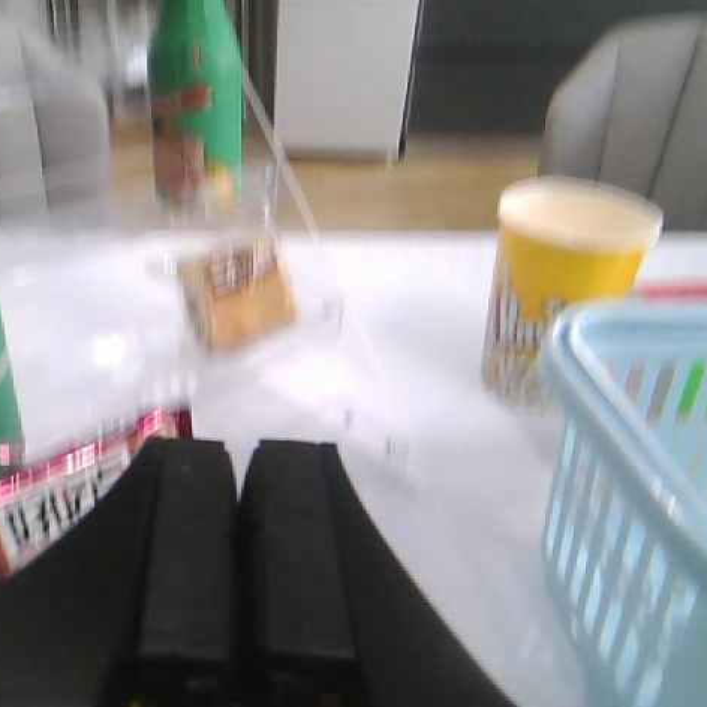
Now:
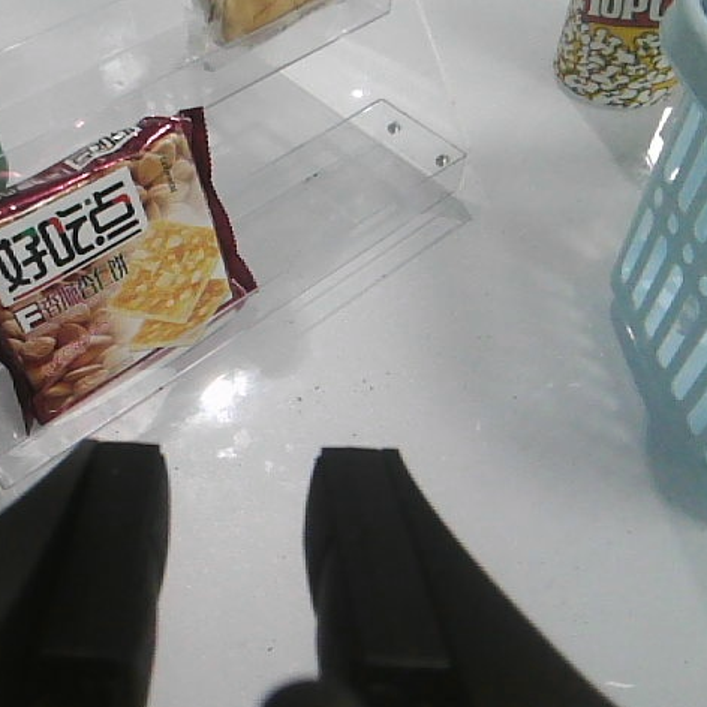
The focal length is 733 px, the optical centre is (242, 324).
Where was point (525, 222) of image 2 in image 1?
[464, 503]
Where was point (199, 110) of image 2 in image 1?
[186, 402]
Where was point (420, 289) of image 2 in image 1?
hidden
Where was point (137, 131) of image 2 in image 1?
[136, 418]
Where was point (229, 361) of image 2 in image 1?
hidden
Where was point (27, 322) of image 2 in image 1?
hidden
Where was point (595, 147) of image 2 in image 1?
[519, 440]
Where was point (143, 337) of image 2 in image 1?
hidden
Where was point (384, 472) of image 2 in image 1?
on the gripper
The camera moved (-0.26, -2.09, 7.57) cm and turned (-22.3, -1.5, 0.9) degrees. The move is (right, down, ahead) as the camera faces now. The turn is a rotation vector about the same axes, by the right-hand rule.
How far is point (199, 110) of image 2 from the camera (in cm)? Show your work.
Match in image 1: (186, 402)
Lens distortion: small
With the camera's turn undone = (186, 402) rotated by (22.3, 1.5, -0.9) degrees = (203, 112)
Shift in x = 203 - 199 = 4 px, too small to triangulate
Estimated depth ~ 36.1 cm
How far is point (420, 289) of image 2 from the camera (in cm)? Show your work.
Match in image 1: hidden, so can't triangulate
Estimated depth ~ 44.8 cm
